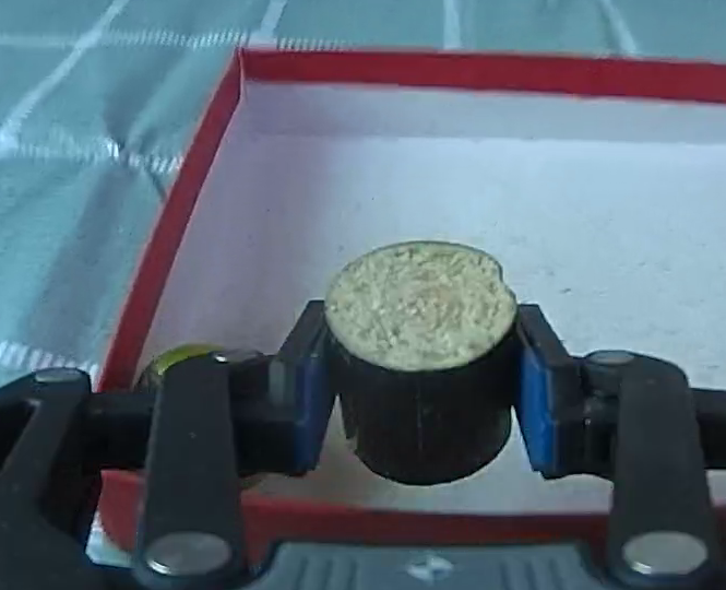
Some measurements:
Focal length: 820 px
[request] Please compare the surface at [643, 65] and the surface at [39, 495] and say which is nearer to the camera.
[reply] the surface at [39, 495]
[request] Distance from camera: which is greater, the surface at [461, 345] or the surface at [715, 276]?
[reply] the surface at [715, 276]
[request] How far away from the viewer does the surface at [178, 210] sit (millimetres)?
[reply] 223 mm
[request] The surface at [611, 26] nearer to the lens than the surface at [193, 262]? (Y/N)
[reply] N
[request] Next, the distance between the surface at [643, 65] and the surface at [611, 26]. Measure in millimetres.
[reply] 120 mm
